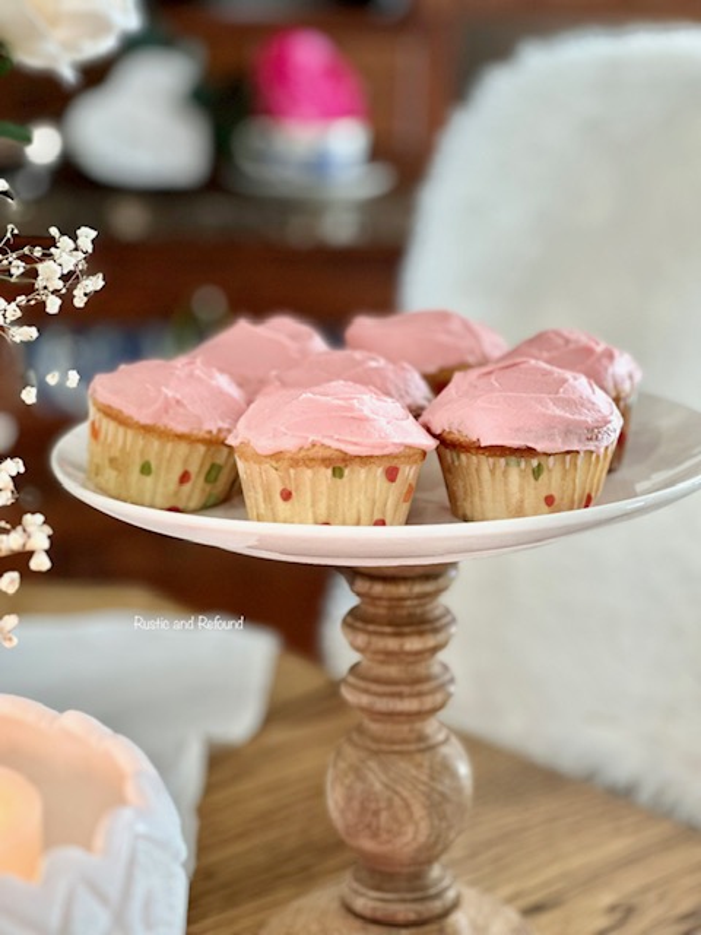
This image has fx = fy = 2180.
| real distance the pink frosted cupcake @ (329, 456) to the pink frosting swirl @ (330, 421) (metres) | 0.012 |
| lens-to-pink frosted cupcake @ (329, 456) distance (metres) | 0.768 |
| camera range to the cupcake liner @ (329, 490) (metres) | 0.769 |
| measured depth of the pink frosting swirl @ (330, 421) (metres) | 0.765 |
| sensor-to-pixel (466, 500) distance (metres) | 0.779 |
